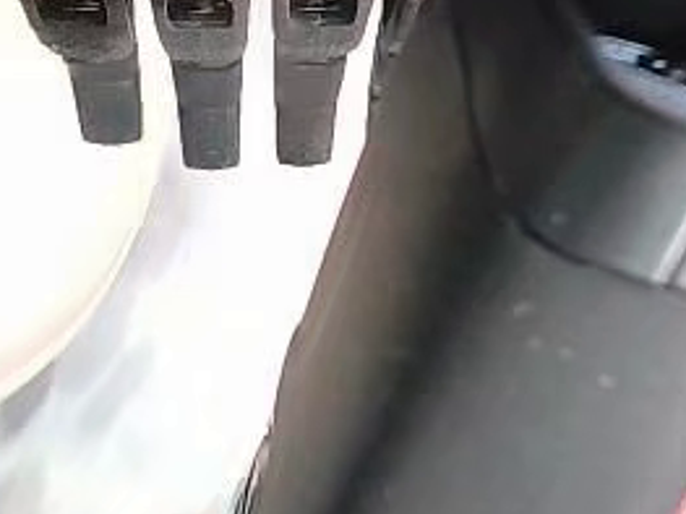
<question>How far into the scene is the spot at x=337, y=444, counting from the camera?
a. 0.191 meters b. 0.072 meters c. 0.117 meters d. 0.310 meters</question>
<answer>b</answer>
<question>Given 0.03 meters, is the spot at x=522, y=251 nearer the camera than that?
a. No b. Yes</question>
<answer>a</answer>
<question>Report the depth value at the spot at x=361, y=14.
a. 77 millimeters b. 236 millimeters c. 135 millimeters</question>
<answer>c</answer>
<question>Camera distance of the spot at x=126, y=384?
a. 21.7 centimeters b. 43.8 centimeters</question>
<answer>b</answer>
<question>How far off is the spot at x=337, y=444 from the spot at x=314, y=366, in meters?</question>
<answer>0.008 meters</answer>
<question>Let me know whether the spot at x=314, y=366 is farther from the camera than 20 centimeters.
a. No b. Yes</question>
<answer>a</answer>
